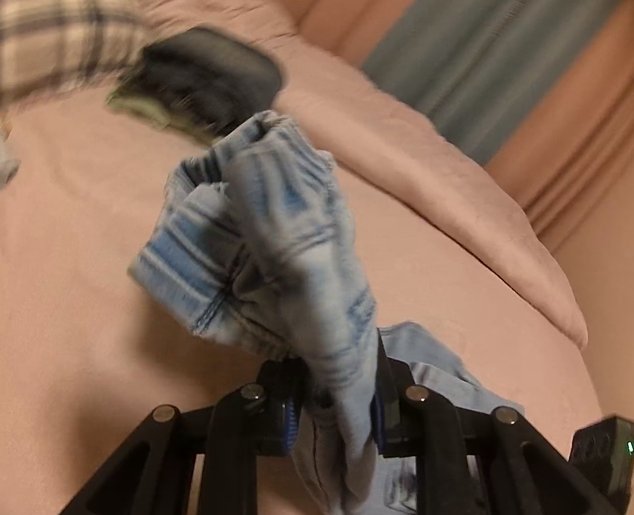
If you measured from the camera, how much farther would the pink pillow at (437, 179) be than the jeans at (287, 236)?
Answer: ~442 millimeters
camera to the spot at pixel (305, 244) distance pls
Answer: ~75 millimeters
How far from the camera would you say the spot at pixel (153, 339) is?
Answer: ~168 millimeters
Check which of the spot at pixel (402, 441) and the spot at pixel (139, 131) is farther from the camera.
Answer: the spot at pixel (139, 131)
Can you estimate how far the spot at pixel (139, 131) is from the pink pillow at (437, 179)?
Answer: ~499 millimeters
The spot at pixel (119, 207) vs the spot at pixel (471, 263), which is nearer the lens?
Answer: the spot at pixel (119, 207)
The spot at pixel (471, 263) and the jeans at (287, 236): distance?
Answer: ~533 millimeters
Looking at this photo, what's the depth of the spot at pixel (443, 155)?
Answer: ~717 millimeters
